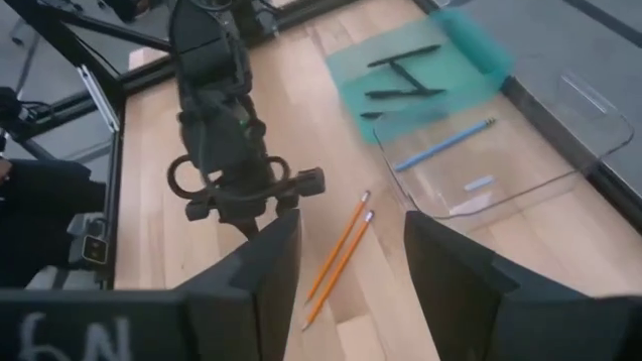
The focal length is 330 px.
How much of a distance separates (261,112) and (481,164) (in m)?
0.411

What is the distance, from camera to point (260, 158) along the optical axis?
358 mm

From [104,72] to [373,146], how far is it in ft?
2.129

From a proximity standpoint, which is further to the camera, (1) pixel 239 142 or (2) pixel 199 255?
(2) pixel 199 255

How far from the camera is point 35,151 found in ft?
2.521

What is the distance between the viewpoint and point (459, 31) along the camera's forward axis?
1.926 ft

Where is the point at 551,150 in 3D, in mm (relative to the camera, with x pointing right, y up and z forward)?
(331, 43, 465)

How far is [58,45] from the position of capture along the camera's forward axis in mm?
662

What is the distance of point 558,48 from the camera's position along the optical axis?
5.173 feet

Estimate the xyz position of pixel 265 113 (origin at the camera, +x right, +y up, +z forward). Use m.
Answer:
(-0.110, 0.133, 0.648)

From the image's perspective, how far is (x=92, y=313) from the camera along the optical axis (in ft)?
0.111

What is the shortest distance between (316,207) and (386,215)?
108 mm

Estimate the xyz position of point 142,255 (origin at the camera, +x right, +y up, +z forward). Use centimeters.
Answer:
(-29.8, -12.6, 54.1)

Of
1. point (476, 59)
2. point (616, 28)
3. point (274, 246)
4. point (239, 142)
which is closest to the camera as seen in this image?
point (274, 246)

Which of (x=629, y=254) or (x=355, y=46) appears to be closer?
(x=629, y=254)

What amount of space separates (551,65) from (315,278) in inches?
17.38

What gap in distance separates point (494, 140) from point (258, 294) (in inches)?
20.48

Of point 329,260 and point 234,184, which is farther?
point 329,260

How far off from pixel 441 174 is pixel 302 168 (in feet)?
0.729

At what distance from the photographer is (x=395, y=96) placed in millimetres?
586

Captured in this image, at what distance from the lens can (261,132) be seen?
1.293 ft

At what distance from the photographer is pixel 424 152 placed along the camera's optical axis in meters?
0.514

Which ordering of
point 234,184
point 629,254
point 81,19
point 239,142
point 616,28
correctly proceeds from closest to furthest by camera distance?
point 239,142 < point 234,184 < point 629,254 < point 81,19 < point 616,28
